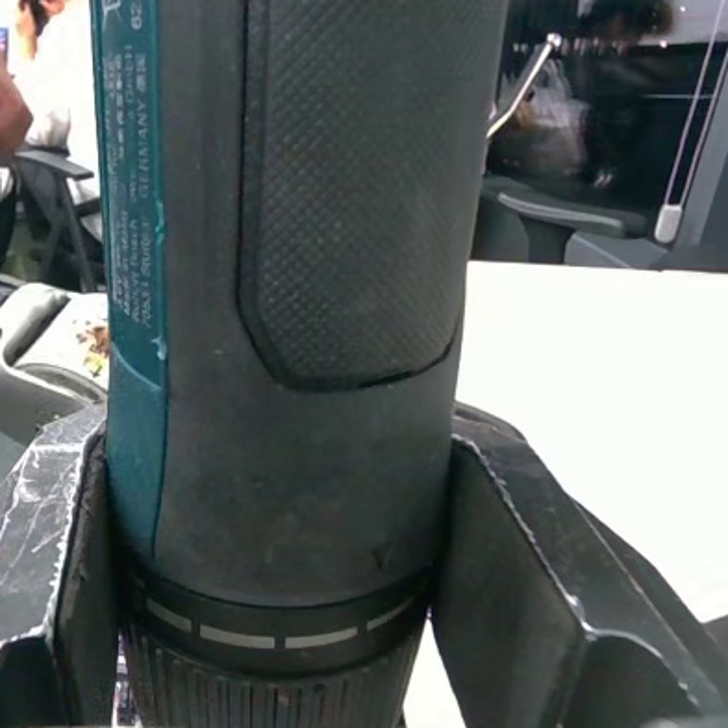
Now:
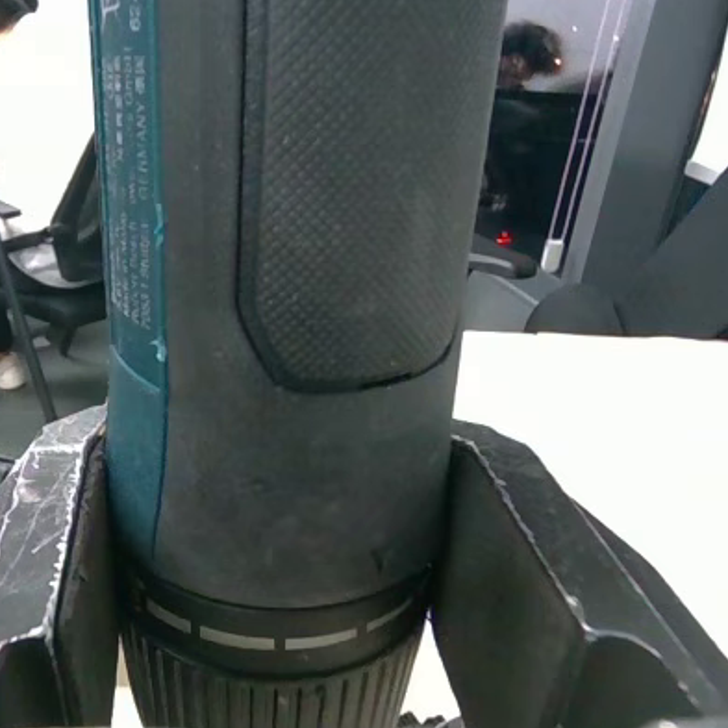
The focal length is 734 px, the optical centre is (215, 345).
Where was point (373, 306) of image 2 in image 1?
on the gripper
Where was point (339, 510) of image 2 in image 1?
on the gripper
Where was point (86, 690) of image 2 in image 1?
on the gripper
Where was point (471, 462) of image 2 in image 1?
on the gripper
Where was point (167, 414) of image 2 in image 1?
on the gripper
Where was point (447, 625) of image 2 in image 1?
on the gripper
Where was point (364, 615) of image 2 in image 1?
on the gripper
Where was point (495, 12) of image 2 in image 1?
on the gripper
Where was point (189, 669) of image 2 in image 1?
on the gripper
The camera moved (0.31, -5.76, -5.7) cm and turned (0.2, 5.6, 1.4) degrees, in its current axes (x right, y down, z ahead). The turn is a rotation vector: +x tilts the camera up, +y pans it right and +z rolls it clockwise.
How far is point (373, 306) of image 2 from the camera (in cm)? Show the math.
In image 1: it moves with the camera, so can't triangulate
Estimated depth ≈ 6.2 cm
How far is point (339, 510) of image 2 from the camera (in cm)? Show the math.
In image 1: it moves with the camera, so can't triangulate
Estimated depth ≈ 6.8 cm
